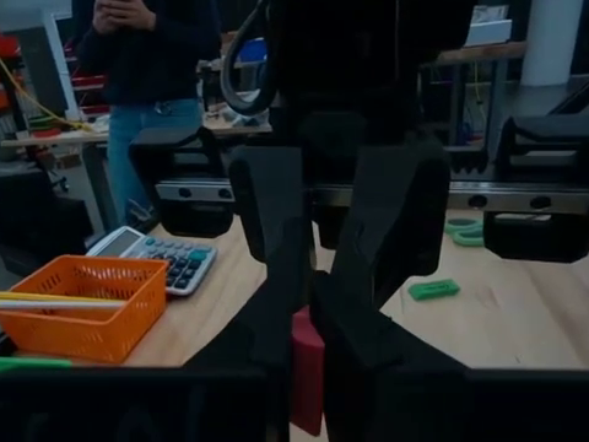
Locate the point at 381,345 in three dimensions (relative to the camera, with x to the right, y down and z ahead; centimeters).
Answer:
(1.4, 2.0, 6.6)

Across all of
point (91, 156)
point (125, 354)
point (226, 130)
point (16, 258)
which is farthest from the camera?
point (91, 156)

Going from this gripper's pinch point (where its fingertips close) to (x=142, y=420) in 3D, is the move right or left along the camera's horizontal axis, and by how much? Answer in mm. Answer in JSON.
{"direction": "left", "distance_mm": 16}

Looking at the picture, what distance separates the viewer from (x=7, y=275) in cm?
229.8

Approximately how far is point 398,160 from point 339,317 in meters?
0.07

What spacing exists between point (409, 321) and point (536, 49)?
527.0 cm

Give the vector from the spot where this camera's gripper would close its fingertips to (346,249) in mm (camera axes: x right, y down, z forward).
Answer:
(13, -11, 15)

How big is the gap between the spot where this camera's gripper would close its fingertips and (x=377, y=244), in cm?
3.0

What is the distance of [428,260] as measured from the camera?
157 millimetres

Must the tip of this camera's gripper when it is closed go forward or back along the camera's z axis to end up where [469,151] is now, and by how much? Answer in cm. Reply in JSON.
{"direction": "forward", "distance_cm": 4.0}

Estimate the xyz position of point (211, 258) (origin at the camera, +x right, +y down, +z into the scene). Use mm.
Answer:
(-110, 50, 520)

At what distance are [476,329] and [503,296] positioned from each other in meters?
0.07

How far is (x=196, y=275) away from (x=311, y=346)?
422 millimetres

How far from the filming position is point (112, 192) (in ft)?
8.92

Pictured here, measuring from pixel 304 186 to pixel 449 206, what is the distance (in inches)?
2.19

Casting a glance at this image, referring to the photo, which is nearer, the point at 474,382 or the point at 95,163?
the point at 474,382

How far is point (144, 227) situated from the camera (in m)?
0.63

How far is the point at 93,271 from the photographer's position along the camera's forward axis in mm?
450

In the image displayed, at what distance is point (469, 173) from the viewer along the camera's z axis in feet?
0.50

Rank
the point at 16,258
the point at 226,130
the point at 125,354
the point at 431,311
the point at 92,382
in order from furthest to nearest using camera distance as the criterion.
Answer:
the point at 16,258
the point at 226,130
the point at 431,311
the point at 125,354
the point at 92,382

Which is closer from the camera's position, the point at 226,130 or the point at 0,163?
the point at 226,130

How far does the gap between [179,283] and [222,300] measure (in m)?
0.06

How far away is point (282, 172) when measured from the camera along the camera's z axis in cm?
14.4

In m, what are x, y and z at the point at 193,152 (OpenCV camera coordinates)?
(-0.046, -0.031, 0.179)

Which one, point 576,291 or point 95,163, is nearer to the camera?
point 576,291

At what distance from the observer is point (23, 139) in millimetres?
2284

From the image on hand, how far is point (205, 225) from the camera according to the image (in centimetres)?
19.9
